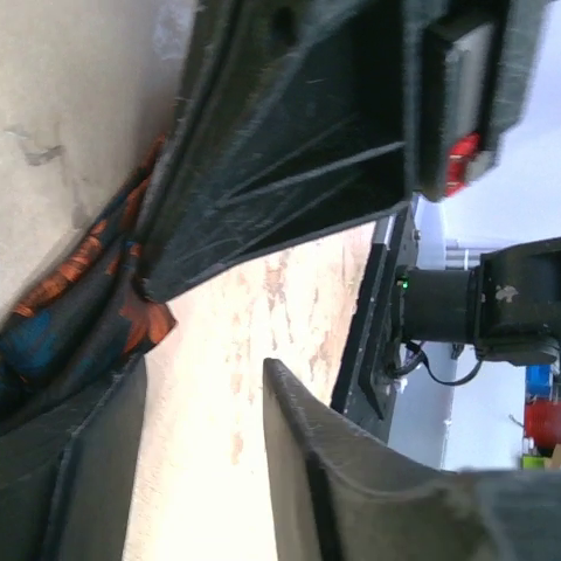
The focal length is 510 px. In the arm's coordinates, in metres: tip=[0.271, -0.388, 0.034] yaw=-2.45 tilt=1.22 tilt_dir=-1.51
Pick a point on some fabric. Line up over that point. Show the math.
Fabric: pixel (84, 321)
Spot straight below the gripper: (136, 359)
Error right in the picture ≈ -0.031 m
Error up in the picture ≈ 0.014 m
Picture right, in the arm's axes = (cos(yaw), sin(yaw)) = (cos(-2.45), sin(-2.45)) = (-0.770, -0.638)
Picture up, in the arm's axes = (-sin(yaw), cos(yaw)) = (0.638, -0.770)
Move = error right · picture right + error up · picture up = -0.031 · (-0.770, -0.638) + 0.014 · (0.638, -0.770) = (0.033, 0.009) m
Goal = tip + move = (0.271, -0.388) + (0.033, 0.009) = (0.304, -0.379) m
Length of the move = √(0.033² + 0.009²) = 0.034 m
Lined up already (within 0.02 m)? 0.034 ≥ 0.02, so no
